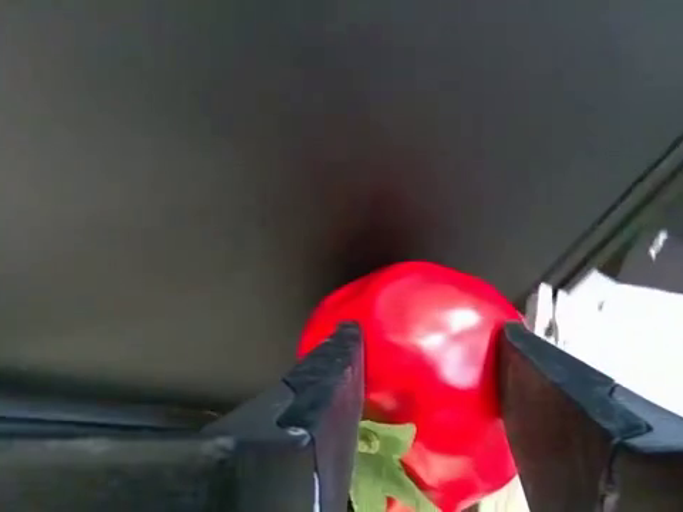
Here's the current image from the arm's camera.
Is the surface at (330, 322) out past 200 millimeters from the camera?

no

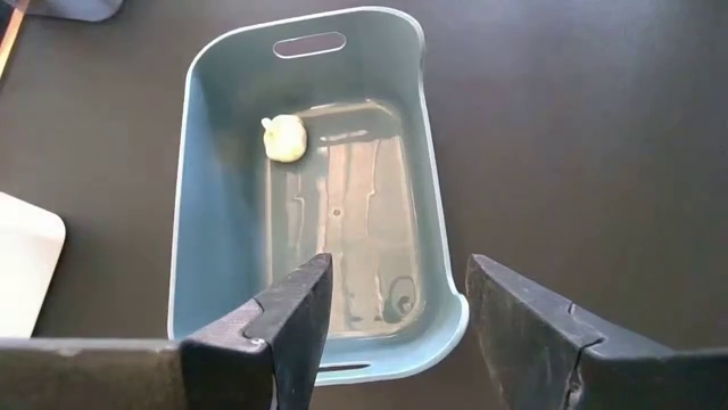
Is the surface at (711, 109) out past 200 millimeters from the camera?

yes

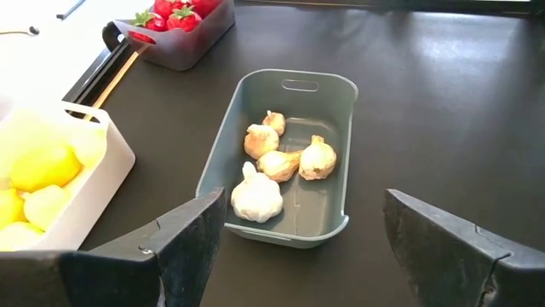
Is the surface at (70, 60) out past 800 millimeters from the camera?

yes

